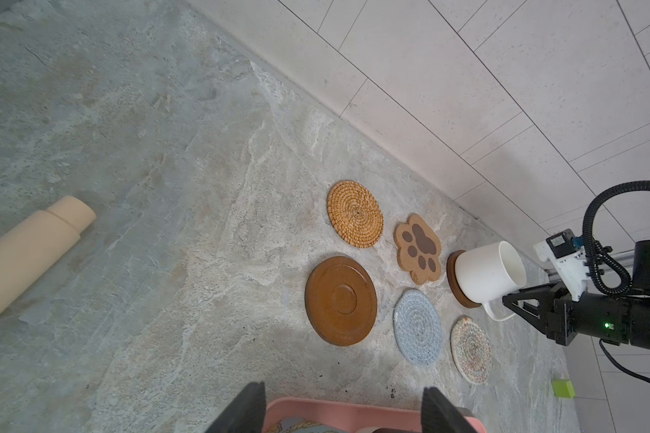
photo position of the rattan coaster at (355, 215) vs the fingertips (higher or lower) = higher
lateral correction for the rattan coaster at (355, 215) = right
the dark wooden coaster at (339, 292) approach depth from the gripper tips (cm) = 23.0
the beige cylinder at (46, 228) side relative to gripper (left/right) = left
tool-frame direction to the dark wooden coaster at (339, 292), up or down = down
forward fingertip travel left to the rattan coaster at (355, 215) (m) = 0.330
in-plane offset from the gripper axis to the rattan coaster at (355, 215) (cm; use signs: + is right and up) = 2.2, -6.1
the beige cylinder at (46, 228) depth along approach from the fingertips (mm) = 127
